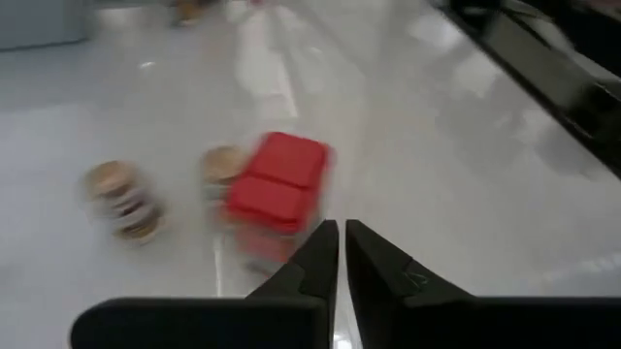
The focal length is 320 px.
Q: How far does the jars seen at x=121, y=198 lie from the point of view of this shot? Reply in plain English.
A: Measured from the camera, the jars seen at x=121, y=198 is 198 millimeters away.
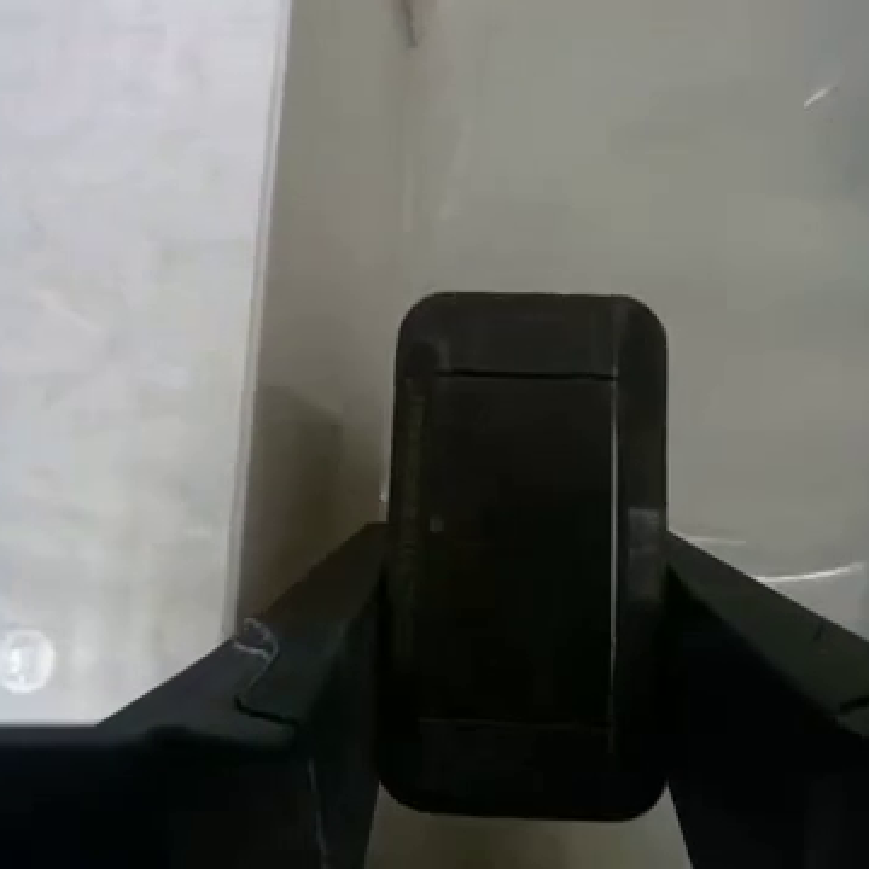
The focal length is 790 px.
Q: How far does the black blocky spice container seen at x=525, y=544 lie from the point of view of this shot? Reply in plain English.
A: Measured from the camera, the black blocky spice container seen at x=525, y=544 is 85 millimeters away.
